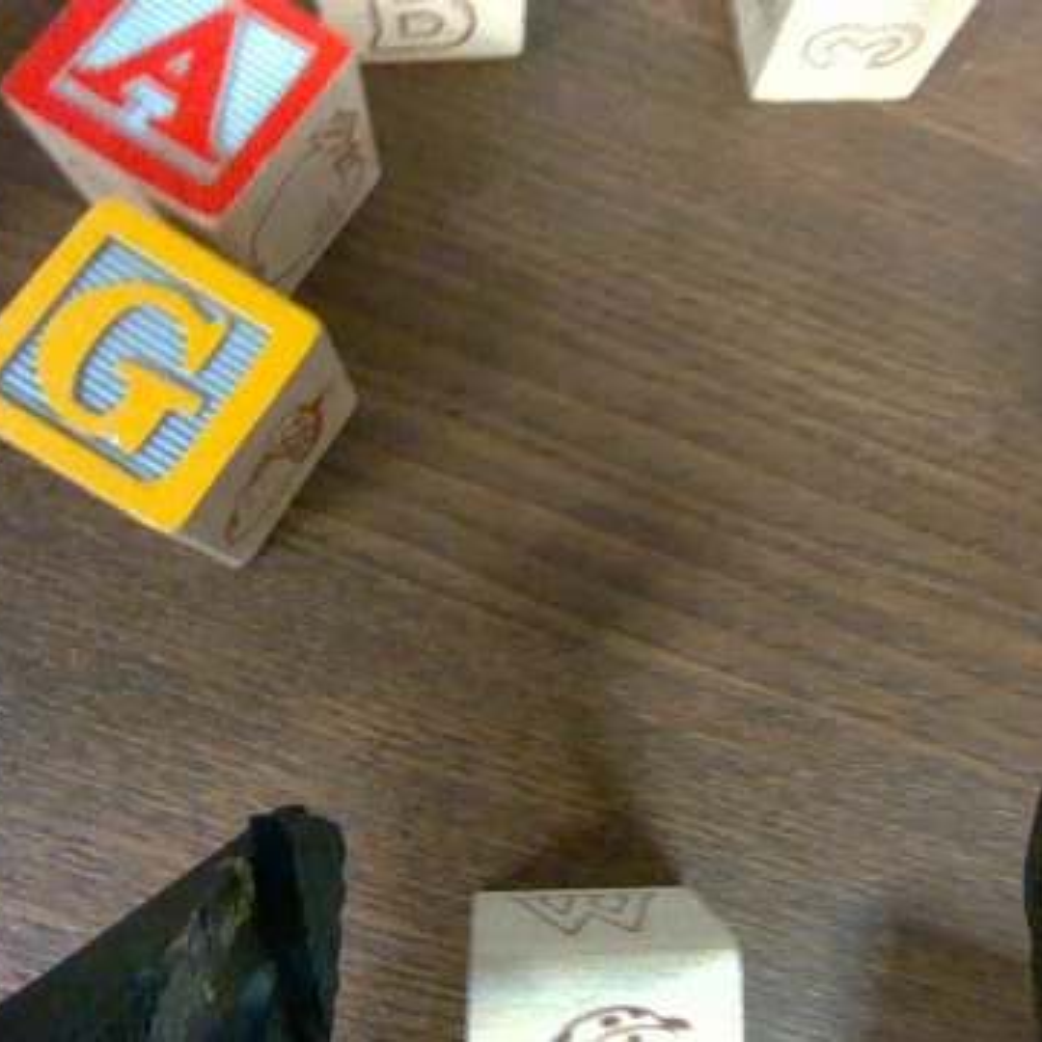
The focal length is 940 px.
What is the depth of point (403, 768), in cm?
13.6
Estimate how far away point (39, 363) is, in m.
0.107
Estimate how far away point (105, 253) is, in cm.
11.1
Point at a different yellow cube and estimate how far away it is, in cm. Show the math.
Location: (151, 374)
Edge pixels: (89, 490), (230, 264)
Size in the image = √((230 - 89)² + (490 - 264)²) = 266 px
Physical size ≈ 3.1 cm
Depth = focal length · physical size / size in the image = 940 · 3.1 / 266 = 11.0 cm
